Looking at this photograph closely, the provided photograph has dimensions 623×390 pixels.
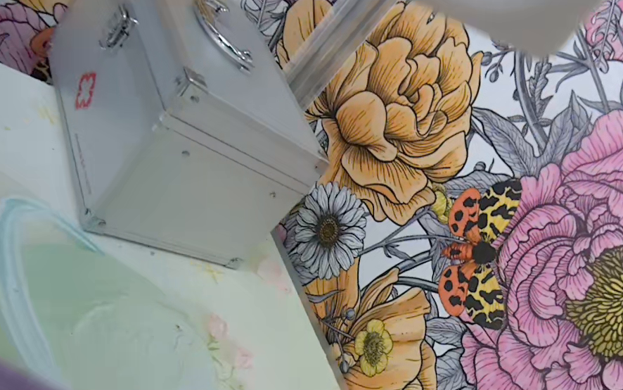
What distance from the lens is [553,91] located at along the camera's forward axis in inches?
19.03

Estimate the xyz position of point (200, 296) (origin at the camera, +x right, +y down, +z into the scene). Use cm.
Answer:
(-10.3, 9.5, 48.9)

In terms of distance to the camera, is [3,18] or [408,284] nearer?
[408,284]

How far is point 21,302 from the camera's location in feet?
1.211

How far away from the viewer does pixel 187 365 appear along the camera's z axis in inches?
16.53

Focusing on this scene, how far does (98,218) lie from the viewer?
1.469 feet

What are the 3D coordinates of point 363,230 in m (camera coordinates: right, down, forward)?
(0.069, 0.044, 0.604)

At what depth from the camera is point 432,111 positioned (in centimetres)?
57.8

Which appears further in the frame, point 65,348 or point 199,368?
point 199,368

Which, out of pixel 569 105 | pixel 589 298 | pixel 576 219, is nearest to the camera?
pixel 589 298

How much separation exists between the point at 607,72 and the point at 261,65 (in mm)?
354

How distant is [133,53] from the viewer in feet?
1.463

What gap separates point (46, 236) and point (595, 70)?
0.512 meters

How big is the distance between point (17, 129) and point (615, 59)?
1.810ft

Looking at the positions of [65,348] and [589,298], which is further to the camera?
[589,298]

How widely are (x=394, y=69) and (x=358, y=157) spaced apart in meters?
0.114

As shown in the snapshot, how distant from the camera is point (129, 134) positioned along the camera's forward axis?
419mm

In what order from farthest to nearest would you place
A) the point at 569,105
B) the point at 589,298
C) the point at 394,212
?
the point at 394,212
the point at 569,105
the point at 589,298

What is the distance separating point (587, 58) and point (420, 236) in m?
0.250

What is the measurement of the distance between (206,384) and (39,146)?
9.47 inches

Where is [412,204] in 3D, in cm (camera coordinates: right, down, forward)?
(12.3, 1.2, 56.4)

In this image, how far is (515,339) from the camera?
43.8 cm

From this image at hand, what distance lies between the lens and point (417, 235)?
0.549 metres
